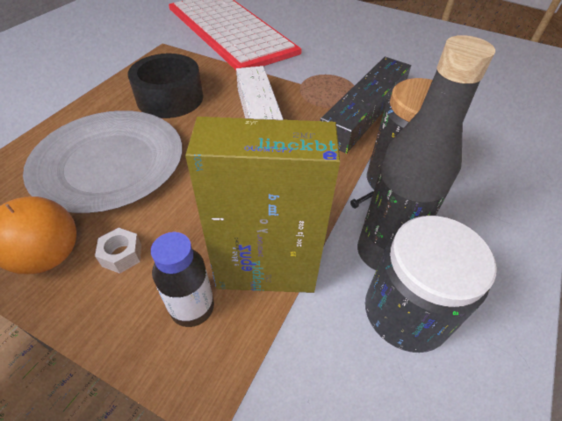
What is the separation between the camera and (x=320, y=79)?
62.5 centimetres

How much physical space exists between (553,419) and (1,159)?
0.862 metres

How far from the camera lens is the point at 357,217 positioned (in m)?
0.442

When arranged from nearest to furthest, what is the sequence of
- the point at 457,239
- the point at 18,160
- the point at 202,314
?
the point at 457,239, the point at 202,314, the point at 18,160

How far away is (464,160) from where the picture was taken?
20.12 inches

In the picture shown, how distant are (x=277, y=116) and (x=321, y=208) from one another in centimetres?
26.1

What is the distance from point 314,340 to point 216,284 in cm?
10.9

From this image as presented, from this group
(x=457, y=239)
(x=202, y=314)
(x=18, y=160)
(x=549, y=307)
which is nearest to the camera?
(x=457, y=239)

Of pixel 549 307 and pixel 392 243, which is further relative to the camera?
pixel 549 307

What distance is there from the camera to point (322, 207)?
0.893ft

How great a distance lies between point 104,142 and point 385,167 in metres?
0.388

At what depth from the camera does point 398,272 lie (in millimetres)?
284

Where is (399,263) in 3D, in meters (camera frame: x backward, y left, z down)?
(-0.280, -0.089, 0.040)

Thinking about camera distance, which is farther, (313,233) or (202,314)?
(202,314)

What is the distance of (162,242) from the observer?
0.947ft

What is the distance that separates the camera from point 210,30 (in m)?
0.702

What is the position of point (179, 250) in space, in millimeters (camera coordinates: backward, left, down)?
(-284, 78, 31)

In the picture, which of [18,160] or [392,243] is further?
[18,160]

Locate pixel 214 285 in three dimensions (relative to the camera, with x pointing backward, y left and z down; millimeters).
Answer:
(-378, 67, 76)

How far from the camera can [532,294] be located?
38.2cm

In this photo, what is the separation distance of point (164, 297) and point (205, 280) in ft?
0.117

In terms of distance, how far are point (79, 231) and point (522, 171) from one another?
56.3 cm

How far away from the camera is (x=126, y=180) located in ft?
1.522
